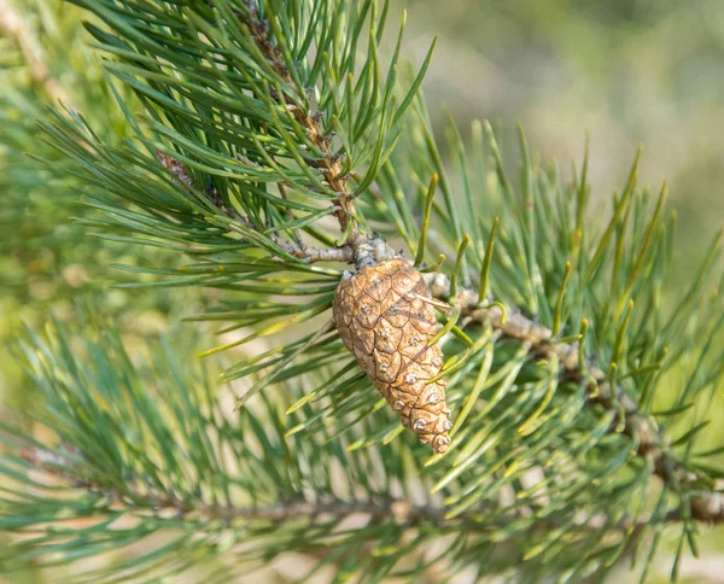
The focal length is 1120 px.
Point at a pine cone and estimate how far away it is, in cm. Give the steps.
Position in the image: (396, 343)
Endpoints: (367, 268), (439, 451)
Apparent size = sqrt((439 - 367)^2 + (451 - 268)^2) = 197 px
Real size: about 4.3 cm
Depth = focal length * real size / apparent size = 1120 * 4.3 / 197 = 24.4 cm
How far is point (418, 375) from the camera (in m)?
0.241
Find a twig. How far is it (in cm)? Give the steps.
Position in the image: (291, 508)
Endpoints: (21, 455), (720, 518)
Apparent size = sqrt((720 - 21)^2 + (518 - 455)^2) = 702 px
Real size: about 20.2 cm
Depth = focal length * real size / apparent size = 1120 * 20.2 / 702 = 32.2 cm
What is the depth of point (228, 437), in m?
0.326
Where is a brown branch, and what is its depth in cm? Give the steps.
Position in the image: (594, 386)
Endpoints: (437, 273), (722, 504)
Apparent size = sqrt((722 - 437)^2 + (504 - 273)^2) = 367 px
Real size: about 9.4 cm
Depth = focal length * real size / apparent size = 1120 * 9.4 / 367 = 28.7 cm
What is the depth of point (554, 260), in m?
0.309
